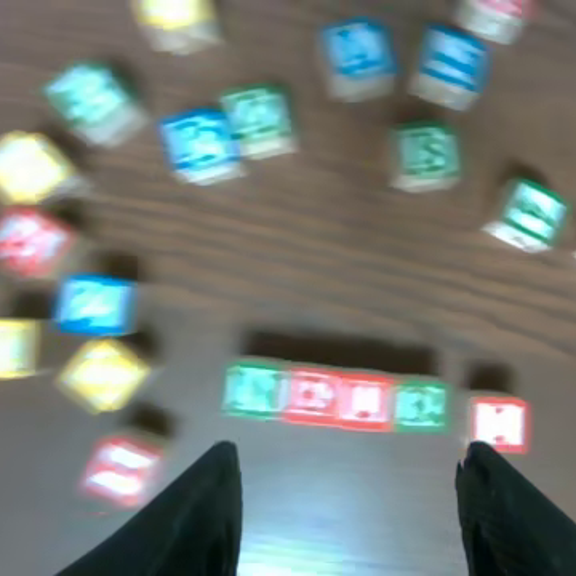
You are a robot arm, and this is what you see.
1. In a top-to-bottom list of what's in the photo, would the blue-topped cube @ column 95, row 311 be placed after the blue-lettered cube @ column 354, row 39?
Yes.
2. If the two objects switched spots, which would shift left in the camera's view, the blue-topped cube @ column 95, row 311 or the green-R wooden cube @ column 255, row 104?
The green-R wooden cube.
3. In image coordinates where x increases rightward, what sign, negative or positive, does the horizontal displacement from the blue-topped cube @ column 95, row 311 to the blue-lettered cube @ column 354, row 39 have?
Positive.
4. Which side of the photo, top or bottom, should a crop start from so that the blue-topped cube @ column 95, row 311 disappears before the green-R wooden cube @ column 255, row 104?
Bottom.
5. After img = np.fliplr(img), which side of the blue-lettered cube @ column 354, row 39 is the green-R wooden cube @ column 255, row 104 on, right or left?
Right.
